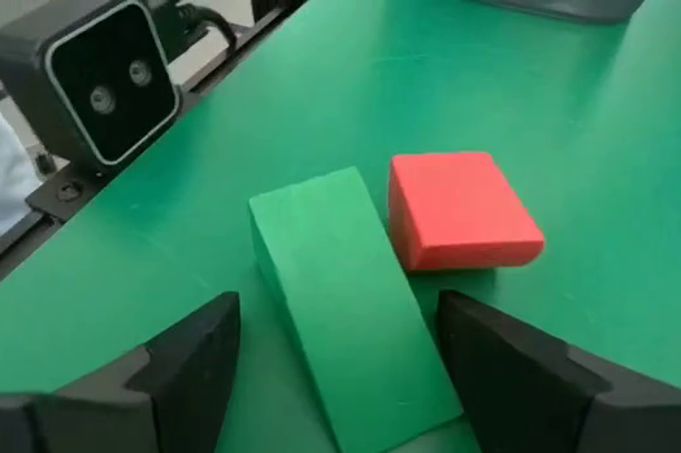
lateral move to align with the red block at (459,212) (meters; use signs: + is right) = 0.030
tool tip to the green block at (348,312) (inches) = 0.5
